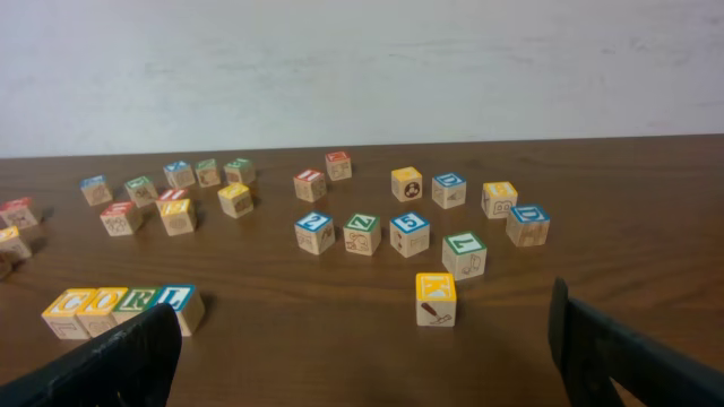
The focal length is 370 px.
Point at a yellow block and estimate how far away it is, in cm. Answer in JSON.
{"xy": [436, 294], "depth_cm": 28.1}
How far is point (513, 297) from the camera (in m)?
0.31
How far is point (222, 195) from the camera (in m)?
0.45
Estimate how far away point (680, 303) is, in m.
0.29
